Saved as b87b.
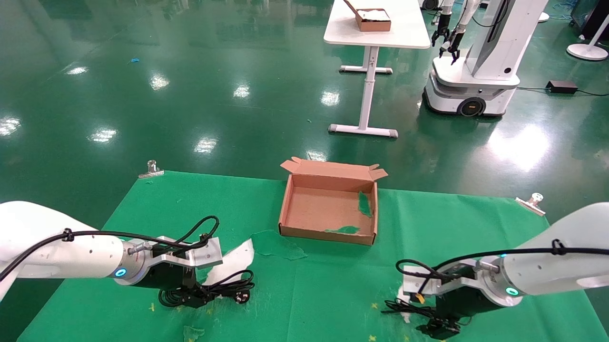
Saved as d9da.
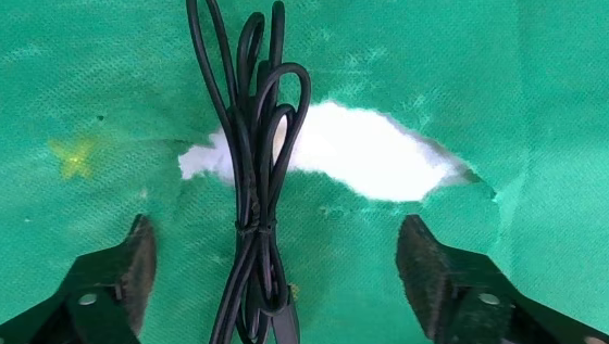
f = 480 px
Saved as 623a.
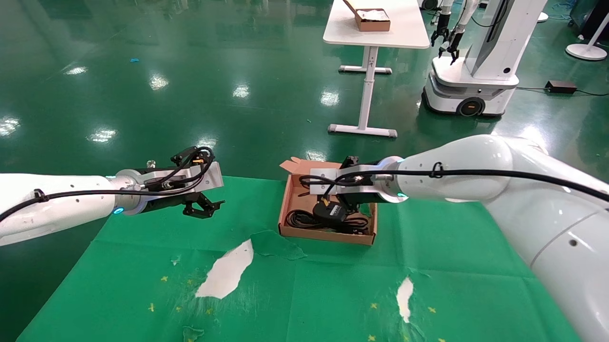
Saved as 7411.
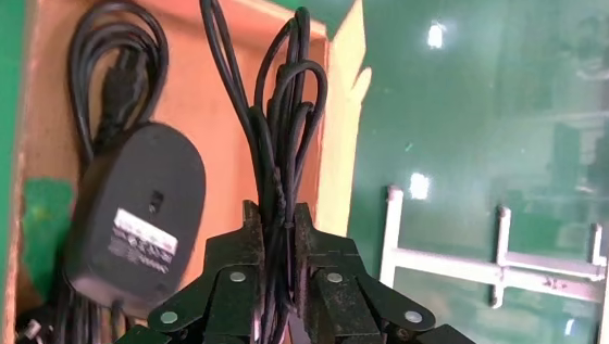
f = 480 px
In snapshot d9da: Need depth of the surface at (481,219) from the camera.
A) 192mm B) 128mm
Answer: A
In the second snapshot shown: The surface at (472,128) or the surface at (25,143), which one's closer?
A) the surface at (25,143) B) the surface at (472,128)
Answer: A
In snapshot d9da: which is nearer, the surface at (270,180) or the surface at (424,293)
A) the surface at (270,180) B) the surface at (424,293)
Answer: B
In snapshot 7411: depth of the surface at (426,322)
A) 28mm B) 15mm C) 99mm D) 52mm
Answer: C
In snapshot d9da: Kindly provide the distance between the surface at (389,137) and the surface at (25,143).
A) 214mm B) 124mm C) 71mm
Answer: B
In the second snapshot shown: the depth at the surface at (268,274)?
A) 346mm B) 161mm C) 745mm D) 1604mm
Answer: B
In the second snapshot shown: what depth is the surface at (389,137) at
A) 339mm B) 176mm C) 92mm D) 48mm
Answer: B
